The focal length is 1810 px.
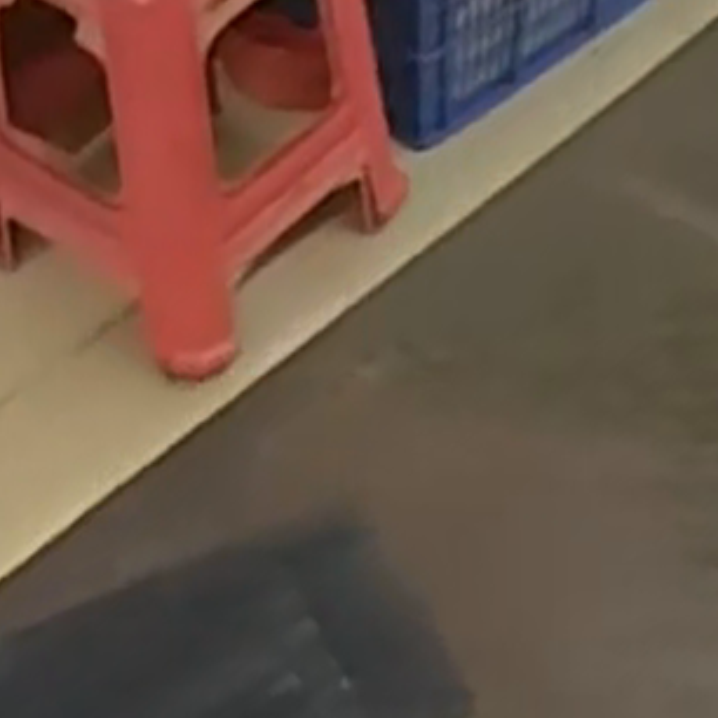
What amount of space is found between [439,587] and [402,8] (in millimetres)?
1468

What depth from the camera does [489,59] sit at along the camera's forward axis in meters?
2.057

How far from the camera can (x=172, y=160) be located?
1707 millimetres

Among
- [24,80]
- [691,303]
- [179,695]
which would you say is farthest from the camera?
[24,80]

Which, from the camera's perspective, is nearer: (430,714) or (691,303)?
(430,714)

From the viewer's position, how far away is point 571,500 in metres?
0.501

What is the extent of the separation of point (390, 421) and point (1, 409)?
1.622 metres

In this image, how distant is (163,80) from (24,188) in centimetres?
31.8

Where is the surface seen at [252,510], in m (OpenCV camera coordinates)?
(-0.030, 0.042, 0.498)

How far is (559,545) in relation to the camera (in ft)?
1.612

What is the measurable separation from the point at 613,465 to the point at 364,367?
7.8cm

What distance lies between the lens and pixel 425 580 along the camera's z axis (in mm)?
482

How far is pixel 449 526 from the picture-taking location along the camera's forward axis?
1.621 feet

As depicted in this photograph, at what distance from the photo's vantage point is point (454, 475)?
506mm

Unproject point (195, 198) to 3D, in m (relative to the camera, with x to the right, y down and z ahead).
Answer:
(-0.157, -0.154, 1.747)

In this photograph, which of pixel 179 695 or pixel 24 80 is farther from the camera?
pixel 24 80

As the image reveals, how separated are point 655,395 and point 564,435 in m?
0.030

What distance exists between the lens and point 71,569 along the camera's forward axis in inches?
19.45

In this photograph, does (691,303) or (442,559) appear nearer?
(442,559)

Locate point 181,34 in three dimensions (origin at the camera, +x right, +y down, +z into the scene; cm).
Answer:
(-15.8, -28.8, 162.6)

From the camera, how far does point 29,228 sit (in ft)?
6.370

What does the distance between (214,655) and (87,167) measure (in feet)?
4.702

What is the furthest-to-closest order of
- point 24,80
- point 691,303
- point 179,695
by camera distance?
point 24,80, point 691,303, point 179,695
